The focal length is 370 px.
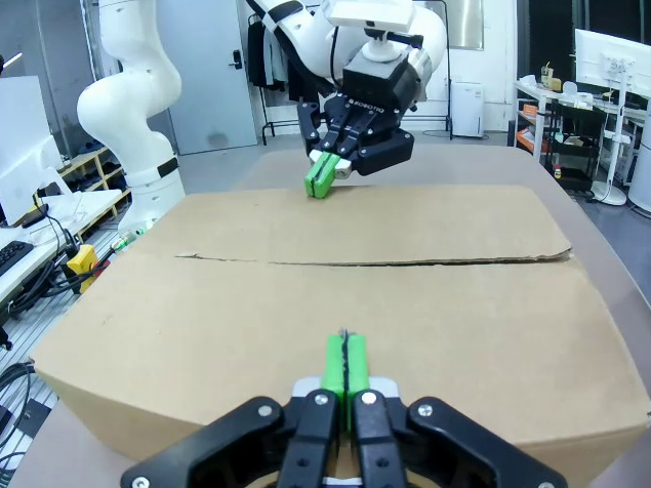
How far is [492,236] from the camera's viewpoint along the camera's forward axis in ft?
0.794

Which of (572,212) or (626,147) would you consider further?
(626,147)

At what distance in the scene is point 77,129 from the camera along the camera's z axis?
2703mm

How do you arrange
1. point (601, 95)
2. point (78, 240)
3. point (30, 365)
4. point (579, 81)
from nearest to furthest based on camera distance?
point (30, 365), point (78, 240), point (579, 81), point (601, 95)

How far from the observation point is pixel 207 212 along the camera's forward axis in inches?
12.80

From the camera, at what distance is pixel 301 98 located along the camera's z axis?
3824 mm

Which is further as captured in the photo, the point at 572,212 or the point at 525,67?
the point at 525,67

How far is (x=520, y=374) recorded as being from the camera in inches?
5.40

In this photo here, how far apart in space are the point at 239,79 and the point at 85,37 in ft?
5.687

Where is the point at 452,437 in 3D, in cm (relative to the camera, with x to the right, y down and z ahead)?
(3.3, 5.0, 8.1)

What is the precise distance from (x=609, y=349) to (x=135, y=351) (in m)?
0.252

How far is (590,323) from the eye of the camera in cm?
15.2

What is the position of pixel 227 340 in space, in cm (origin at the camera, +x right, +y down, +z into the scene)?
(-5.1, 5.0, 17.9)

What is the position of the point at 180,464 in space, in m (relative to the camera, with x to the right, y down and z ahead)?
(-0.036, 0.055, 0.075)

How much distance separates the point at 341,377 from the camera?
0.383 feet

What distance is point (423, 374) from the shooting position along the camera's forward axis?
0.150 m

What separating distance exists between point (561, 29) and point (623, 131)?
5.049 ft

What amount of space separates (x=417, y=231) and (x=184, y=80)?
414.9 centimetres

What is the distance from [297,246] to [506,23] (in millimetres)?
4212

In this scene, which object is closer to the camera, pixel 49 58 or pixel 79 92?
pixel 49 58

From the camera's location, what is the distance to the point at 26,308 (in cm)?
57.4

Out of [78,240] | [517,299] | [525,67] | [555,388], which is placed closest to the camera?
[555,388]

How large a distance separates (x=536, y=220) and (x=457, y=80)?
392.0 cm
